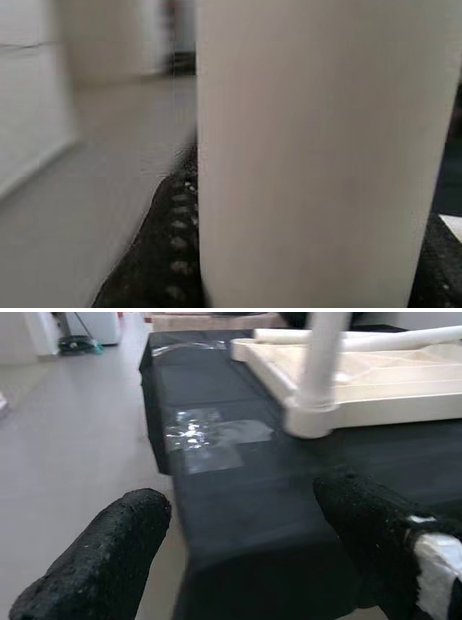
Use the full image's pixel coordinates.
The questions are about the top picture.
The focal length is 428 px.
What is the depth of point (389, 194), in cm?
5.2
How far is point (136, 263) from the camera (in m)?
0.06
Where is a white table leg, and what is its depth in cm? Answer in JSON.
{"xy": [337, 118], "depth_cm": 5.0}
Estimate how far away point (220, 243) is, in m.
0.06
